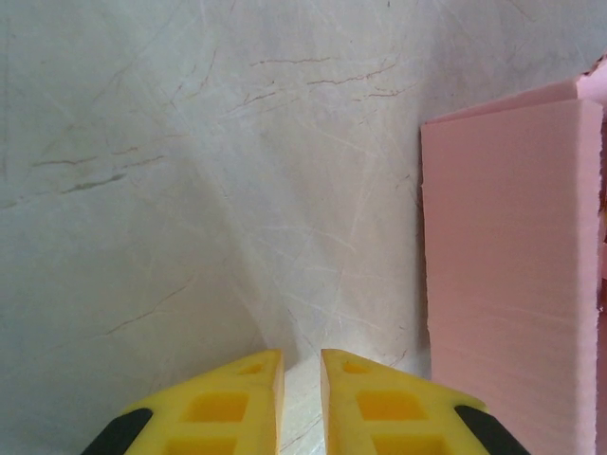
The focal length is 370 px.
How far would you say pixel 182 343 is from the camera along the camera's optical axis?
0.257 feet

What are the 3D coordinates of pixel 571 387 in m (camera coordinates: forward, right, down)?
(0.081, 0.060, 0.035)

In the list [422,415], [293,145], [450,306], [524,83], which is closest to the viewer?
[422,415]

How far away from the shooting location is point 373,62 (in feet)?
0.308

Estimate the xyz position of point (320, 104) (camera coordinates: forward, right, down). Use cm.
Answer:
(8.7, 0.5, -2.9)

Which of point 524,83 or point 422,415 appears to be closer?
point 422,415

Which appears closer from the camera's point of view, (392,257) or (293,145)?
(293,145)

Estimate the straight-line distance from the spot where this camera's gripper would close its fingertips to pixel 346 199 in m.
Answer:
0.045

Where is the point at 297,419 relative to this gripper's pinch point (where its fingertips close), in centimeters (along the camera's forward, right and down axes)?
(0.8, -0.1, 1.7)

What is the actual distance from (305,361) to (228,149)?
0.059 metres

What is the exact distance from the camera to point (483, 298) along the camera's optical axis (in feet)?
0.312

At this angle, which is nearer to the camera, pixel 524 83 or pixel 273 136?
pixel 273 136

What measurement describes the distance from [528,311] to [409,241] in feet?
0.123

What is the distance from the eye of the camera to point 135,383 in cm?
7.4

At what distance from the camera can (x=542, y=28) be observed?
0.135 metres

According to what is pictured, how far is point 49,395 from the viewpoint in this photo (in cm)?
6.6

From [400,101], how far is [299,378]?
0.080 meters

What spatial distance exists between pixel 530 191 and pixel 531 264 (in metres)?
0.017

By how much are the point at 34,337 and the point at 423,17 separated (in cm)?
11.7

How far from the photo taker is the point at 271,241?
0.086 meters

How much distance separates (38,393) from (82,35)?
0.062 m

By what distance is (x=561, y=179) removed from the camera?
77 millimetres

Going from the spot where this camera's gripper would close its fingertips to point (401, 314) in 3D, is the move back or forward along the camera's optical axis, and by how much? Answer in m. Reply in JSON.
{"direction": "forward", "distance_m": 0.025}

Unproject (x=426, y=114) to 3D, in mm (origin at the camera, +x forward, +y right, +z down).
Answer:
(108, 37, -33)

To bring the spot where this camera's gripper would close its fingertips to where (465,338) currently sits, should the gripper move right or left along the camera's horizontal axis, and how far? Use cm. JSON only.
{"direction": "right", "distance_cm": 4.6}

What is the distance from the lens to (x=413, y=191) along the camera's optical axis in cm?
11.1

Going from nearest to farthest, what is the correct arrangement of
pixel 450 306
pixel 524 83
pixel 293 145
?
pixel 293 145, pixel 450 306, pixel 524 83
